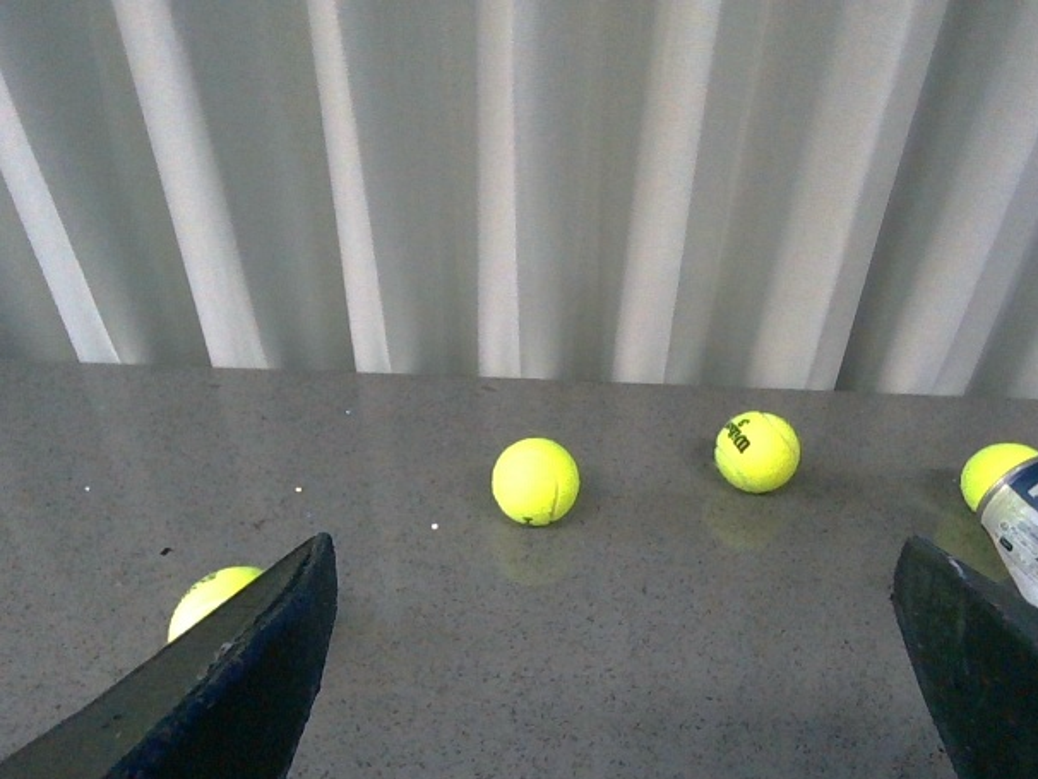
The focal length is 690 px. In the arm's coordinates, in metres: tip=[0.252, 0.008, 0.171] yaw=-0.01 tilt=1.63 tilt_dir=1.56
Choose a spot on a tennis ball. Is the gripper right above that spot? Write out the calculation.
Tennis ball: pixel (535, 478)
Where the gripper would land: below the image
Offset right in the image: about -0.011 m
Offset up in the image: about 0.354 m
Image right, in the arm's axes = (cos(yaw), sin(yaw)) = (cos(-0.01), sin(-0.01)) = (1.000, -0.010)
Image up, in the arm's axes = (-sin(yaw), cos(yaw)) = (0.010, 1.000)
Move = offset right * image right + offset up * image up = -0.011 * (1.000, -0.010) + 0.354 * (0.010, 1.000) = (-0.007, 0.354) m
New position = tip + move = (0.252, 0.008) + (-0.007, 0.354) = (0.245, 0.362) m
Length of the move = sqrt((-0.007)^2 + 0.354^2) = 0.354 m
Lined up (within 0.02 m)? 0.354 >= 0.02, so no
